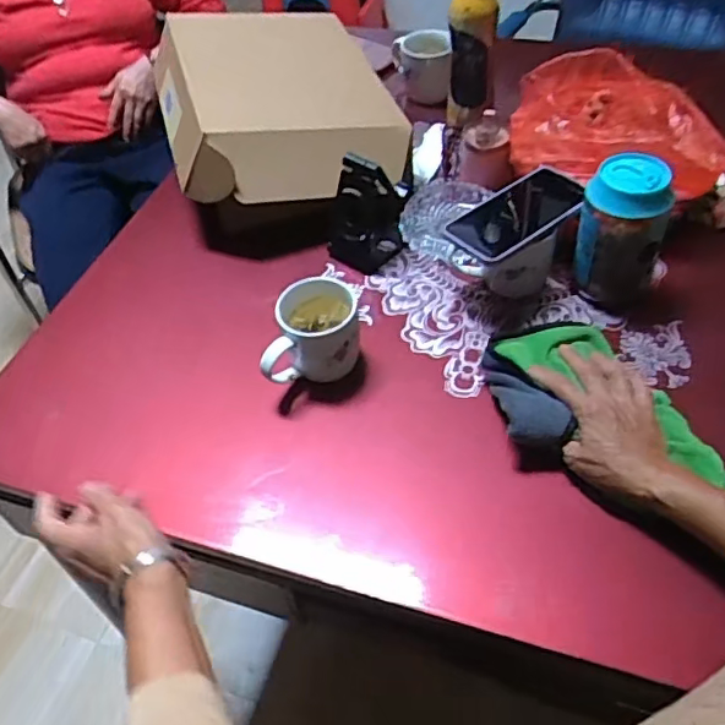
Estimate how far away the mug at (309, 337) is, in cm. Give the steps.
Endpoints: (314, 276), (315, 383)
Real size ~ 10.8 cm
Size in the image = sqrt((315 - 314)**2 + (383 - 276)**2) = 107 px
Focal length ~ 700 px
Depth = focal length * real size / size in the image = 700 * 10.8 / 107 = 70.7 cm
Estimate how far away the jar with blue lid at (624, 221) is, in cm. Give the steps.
Endpoints: (642, 152), (598, 305)
Real size ~ 16.4 cm
Size in the image = sqrt((642 - 598)**2 + (305 - 152)**2) = 159 px
Depth = focal length * real size / size in the image = 700 * 16.4 / 159 = 72.2 cm
